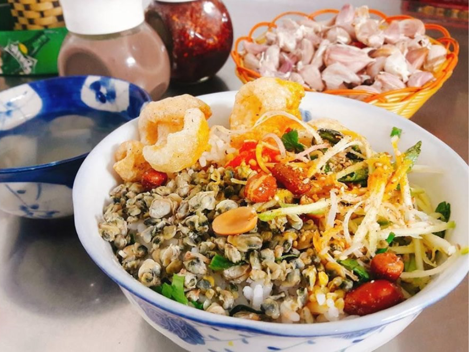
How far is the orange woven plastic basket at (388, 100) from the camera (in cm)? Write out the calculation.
Edges: (238, 37), (446, 82)
True size: about 12.8 cm
Apparent size = sqrt((446 - 238)^2 + (82 - 37)^2) = 213 px
Focal length: about 400 px
Distance from the camera = focal length * true size / apparent size = 400 * 12.8 / 213 = 24.0 cm
